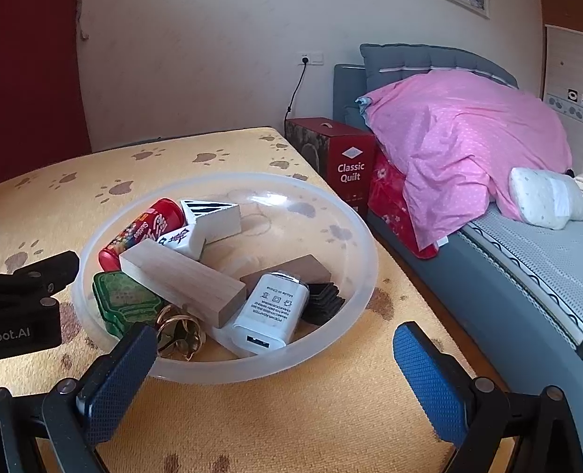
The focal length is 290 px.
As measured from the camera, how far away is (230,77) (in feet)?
4.81

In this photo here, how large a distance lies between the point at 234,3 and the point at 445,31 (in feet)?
5.21

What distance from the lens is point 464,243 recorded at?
0.94 metres

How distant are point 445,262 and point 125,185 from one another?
1.10 metres

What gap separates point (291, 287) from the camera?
6.35 inches

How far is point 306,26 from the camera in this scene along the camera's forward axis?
1.41 meters

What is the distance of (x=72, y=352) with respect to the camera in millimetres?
143

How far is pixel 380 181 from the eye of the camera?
4.570ft

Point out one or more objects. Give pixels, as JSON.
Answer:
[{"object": "clear plastic bowl", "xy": [362, 234]}]

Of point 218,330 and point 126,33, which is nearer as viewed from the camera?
point 218,330

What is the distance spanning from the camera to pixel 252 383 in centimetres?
14.5

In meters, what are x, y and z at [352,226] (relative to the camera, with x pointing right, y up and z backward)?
(0.049, 0.008, -0.227)

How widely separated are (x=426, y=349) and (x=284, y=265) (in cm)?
13.2

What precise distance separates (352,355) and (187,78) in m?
1.69

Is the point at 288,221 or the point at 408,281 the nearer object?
the point at 408,281

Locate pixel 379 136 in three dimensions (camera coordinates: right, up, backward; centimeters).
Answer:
(44.7, 50.6, -136.5)

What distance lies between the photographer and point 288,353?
0.13 m

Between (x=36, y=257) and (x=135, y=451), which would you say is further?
(x=36, y=257)
